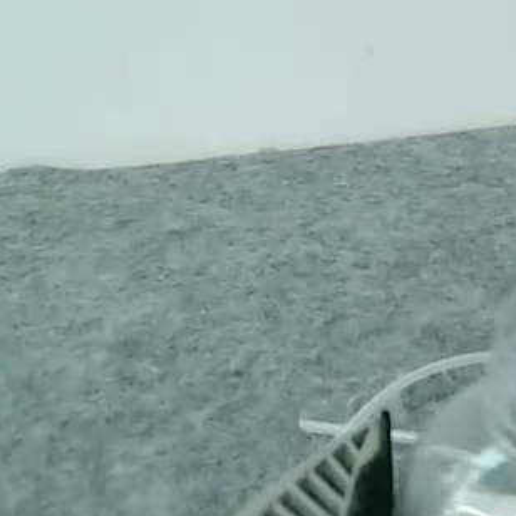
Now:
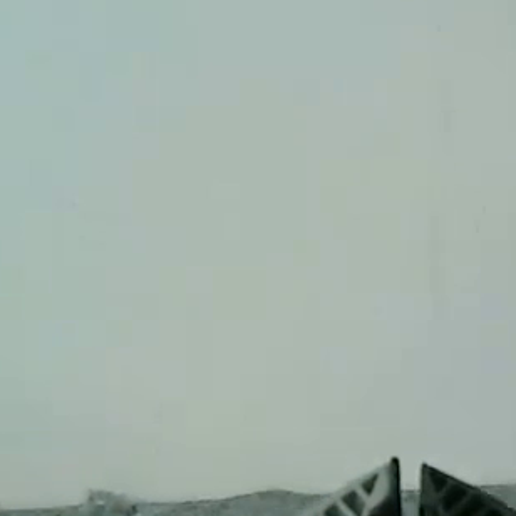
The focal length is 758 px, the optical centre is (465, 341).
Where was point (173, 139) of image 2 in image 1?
out of view
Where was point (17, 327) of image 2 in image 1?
out of view
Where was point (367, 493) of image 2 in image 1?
on the gripper
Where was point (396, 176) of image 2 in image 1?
out of view
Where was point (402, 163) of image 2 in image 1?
out of view
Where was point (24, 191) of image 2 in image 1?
out of view
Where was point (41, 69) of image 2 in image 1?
out of view
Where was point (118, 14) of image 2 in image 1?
out of view
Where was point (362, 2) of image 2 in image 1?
out of view
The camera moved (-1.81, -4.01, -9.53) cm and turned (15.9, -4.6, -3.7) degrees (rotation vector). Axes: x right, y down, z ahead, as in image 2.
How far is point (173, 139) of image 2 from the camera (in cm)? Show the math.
In image 1: out of view, so can't triangulate
Depth ~ 38.3 cm
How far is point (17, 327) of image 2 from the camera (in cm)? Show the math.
In image 1: out of view, so can't triangulate
Depth ~ 43.5 cm
